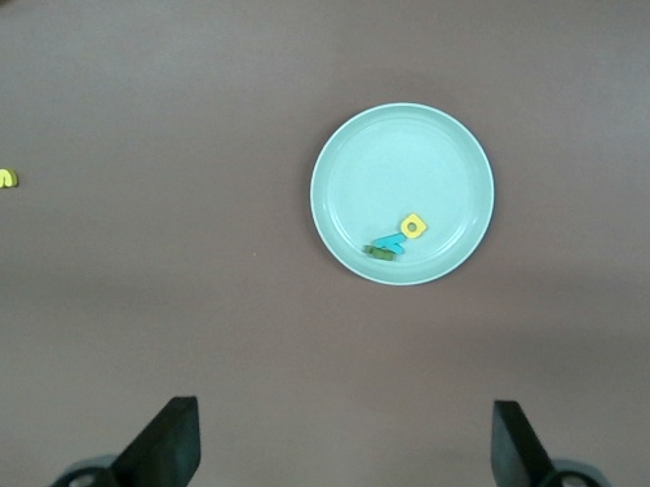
**Question:** In the gripper's frame of reference, is the green plate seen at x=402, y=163 up or down from the jaws' axis, and how much (centimetres)? Use signs: + is down.
**Answer:** -9

**Question:** How far should the hand move laterally to line up with the green plate (centimetres)? Count right as positive.
**Answer:** +4

**Question:** If the hand keeps moving straight where it points, how far until the fingertips are level with the green plate (centimetres)?
**Answer:** 40

